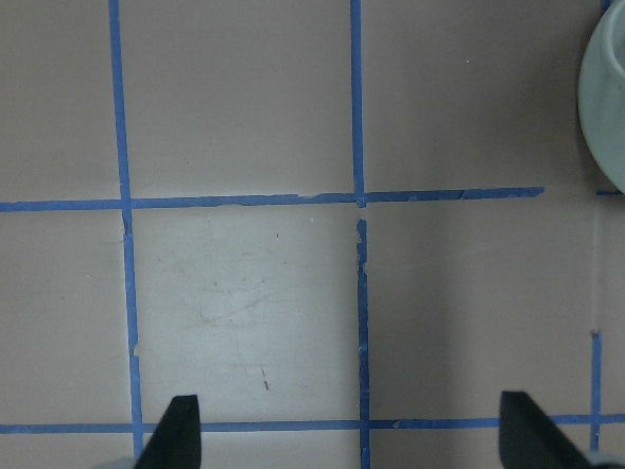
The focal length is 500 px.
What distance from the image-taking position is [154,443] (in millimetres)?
127

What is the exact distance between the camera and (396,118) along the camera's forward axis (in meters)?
0.478

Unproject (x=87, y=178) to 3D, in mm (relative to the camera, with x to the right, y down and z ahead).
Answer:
(-223, -55, 492)

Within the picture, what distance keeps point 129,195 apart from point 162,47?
0.484 ft

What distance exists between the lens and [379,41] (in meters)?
0.468

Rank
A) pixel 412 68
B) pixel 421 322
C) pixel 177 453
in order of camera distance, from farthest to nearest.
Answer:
pixel 421 322 → pixel 412 68 → pixel 177 453

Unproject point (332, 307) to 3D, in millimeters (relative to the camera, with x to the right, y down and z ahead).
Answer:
(20, 73, 502)

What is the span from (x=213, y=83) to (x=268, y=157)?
0.290 ft

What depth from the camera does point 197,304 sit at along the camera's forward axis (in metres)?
0.504

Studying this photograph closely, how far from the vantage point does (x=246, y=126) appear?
0.482 m

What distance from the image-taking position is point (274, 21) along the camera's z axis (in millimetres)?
467

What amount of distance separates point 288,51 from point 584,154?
303mm

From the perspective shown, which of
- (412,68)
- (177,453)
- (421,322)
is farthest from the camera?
(421,322)

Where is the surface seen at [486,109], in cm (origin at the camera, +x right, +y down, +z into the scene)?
(16.8, -12.0, 47.6)

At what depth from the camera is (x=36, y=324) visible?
1.677 ft

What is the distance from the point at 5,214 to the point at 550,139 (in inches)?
21.39

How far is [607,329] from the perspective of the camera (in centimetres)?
50.0

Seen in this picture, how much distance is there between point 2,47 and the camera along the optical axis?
474mm

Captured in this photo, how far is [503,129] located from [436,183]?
0.081 metres

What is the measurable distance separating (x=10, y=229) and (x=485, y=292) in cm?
48.2

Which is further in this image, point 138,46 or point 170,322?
point 170,322

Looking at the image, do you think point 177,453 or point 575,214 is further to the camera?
point 575,214

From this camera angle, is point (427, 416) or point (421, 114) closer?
point (421, 114)
